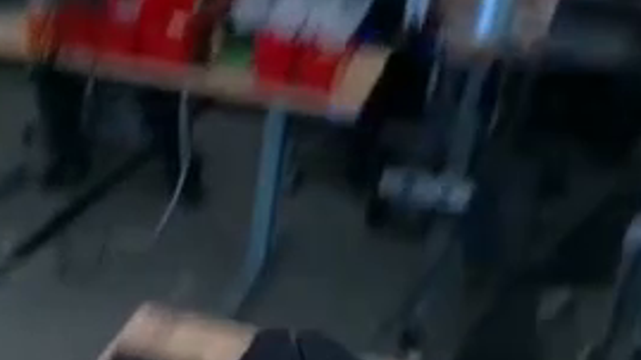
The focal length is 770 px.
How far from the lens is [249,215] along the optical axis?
3.353 m

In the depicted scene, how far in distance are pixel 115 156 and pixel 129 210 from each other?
1.846 feet

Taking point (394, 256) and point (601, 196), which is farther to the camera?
point (394, 256)

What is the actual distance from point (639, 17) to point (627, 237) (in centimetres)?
11.7

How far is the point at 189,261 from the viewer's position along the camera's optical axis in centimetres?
289.5

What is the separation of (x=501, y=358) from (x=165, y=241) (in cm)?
249.0

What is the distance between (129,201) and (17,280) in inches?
31.97

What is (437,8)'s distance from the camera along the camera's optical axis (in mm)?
2306

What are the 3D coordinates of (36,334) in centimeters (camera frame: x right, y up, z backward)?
(-89.0, -48.5, -231.1)

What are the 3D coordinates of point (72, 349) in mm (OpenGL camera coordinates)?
(-763, -520, -2276)

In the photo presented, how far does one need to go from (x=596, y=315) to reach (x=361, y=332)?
0.836m

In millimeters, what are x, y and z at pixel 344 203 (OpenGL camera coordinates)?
(99, -116, -3587)

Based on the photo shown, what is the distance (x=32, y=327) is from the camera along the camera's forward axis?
91.97 inches

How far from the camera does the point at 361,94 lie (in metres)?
2.319

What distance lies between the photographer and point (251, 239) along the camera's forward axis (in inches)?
112.19

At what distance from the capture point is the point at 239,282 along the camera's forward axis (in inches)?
110.55

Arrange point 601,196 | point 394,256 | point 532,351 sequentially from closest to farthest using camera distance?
point 601,196 < point 532,351 < point 394,256

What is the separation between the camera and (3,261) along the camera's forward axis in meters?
2.683

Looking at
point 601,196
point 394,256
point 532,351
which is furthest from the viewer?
point 394,256

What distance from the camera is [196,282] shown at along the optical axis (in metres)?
2.766

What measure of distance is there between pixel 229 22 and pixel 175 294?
94.4 centimetres
